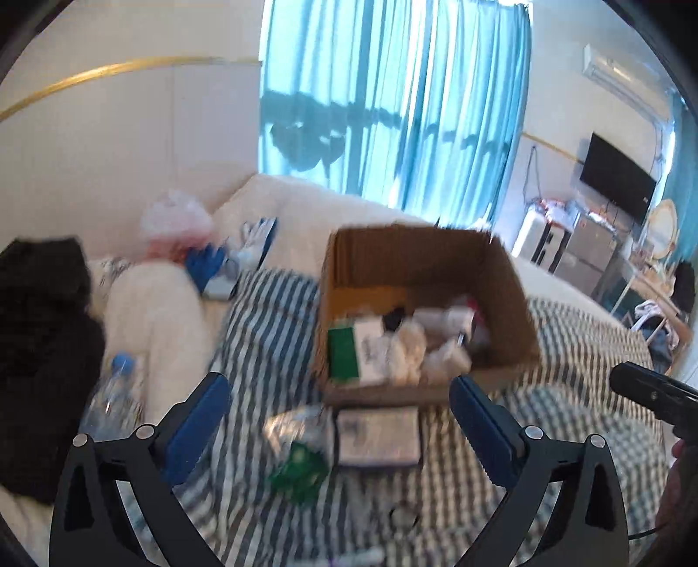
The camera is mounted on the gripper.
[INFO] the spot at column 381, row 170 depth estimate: 1556 mm.
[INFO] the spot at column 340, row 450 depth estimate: 275 mm.
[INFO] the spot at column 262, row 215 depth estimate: 646 mm.
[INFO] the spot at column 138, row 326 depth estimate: 326 mm.
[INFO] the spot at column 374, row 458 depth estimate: 269 mm.
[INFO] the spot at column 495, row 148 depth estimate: 1549 mm.
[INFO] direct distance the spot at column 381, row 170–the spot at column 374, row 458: 1635 mm.
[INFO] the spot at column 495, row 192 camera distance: 1742 mm.
